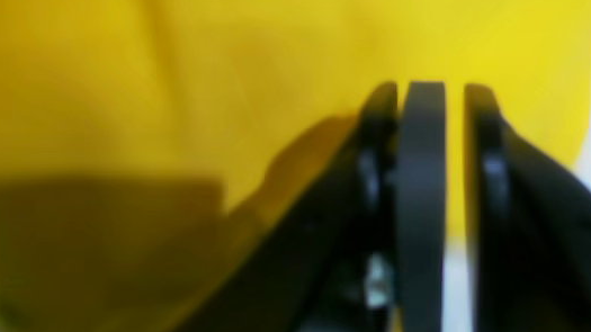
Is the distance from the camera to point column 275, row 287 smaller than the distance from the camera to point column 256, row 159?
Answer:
Yes
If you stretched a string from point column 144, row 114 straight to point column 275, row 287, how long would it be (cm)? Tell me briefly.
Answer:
Taking depth into account, point column 144, row 114 and point column 275, row 287 are 12 centimetres apart.
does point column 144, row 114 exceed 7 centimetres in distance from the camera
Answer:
Yes
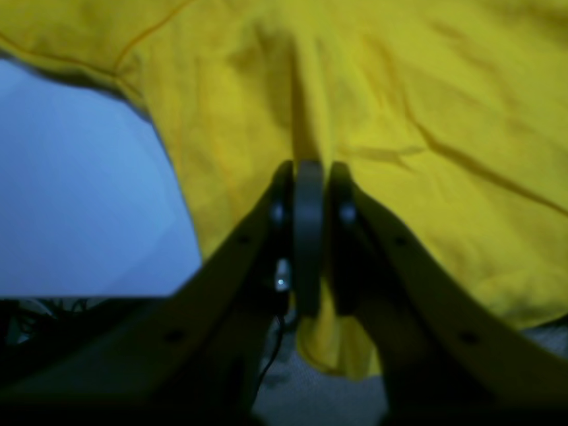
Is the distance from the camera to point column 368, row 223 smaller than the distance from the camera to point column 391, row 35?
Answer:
Yes
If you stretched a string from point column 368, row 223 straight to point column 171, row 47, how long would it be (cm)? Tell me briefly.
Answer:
Taking depth into account, point column 368, row 223 and point column 171, row 47 are 9 centimetres apart.
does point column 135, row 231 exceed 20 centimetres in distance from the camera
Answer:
No
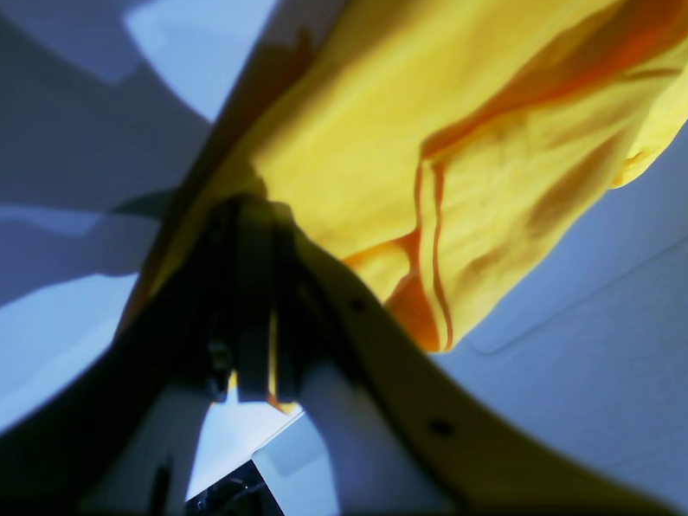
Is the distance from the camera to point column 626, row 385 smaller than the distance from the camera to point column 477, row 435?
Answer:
No
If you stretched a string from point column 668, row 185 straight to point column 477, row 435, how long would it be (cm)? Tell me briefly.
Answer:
Taking depth into account, point column 668, row 185 and point column 477, row 435 are 60 centimetres apart.
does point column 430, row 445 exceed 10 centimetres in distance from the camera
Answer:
No
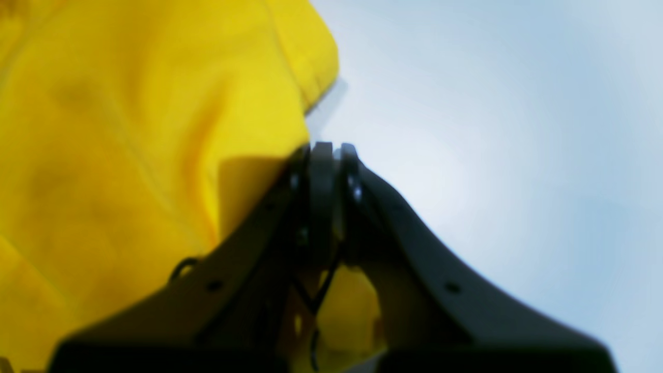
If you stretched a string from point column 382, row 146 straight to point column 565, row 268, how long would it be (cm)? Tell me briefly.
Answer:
Taking depth into account, point column 382, row 146 and point column 565, row 268 are 9 centimetres apart.
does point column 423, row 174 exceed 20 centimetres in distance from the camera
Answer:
No
